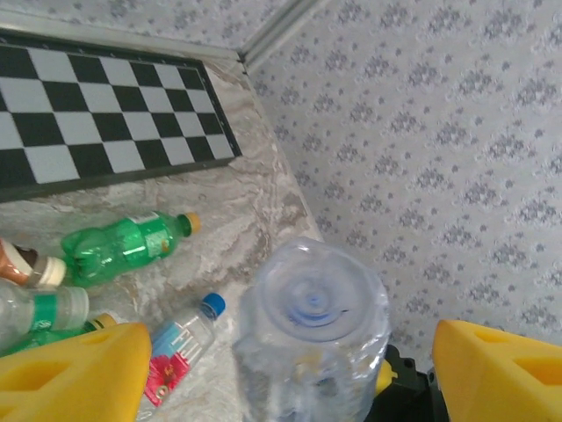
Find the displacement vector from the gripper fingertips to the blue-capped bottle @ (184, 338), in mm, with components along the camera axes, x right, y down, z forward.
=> -113, 105, 289
